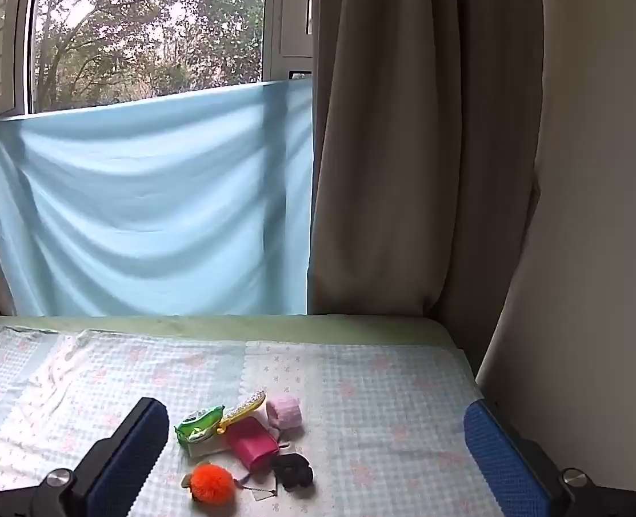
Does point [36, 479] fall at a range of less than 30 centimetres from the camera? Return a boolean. False
